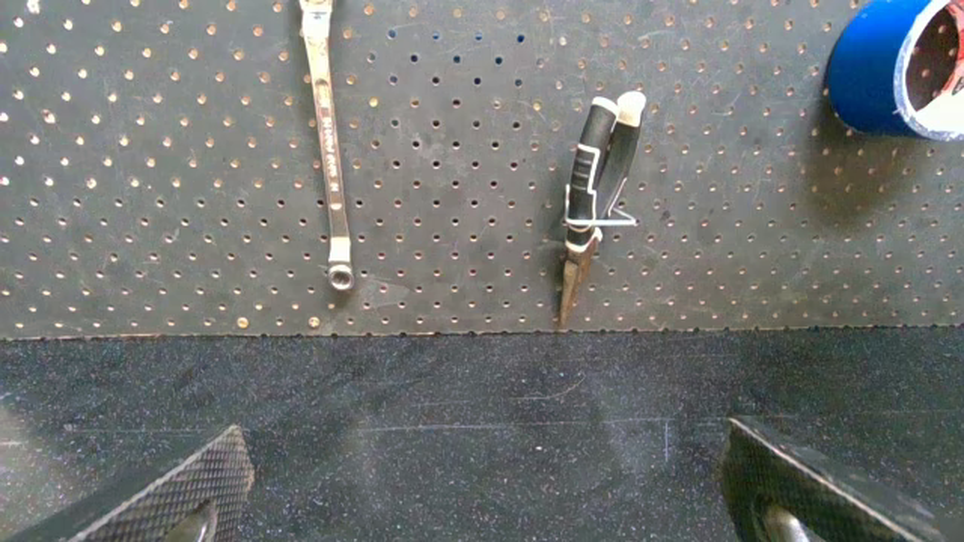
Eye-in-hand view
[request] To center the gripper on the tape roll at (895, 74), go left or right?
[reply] right
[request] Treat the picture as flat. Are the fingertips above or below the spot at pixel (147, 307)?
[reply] below
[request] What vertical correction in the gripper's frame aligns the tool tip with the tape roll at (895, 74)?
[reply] 5.2 cm up
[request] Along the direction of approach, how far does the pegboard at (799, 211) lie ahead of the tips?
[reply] approx. 28.1 cm
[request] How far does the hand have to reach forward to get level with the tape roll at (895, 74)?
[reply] approx. 24.3 cm
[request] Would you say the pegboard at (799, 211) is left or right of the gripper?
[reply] right
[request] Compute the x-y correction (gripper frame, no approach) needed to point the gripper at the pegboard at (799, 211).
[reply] 22.1 cm right, then 4.4 cm down
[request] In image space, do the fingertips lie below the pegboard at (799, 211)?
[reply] yes
